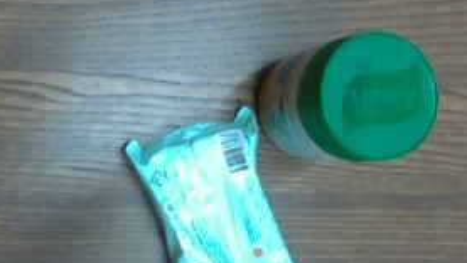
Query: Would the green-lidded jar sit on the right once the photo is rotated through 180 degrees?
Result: no
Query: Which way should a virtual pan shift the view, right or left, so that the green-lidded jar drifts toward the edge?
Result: left
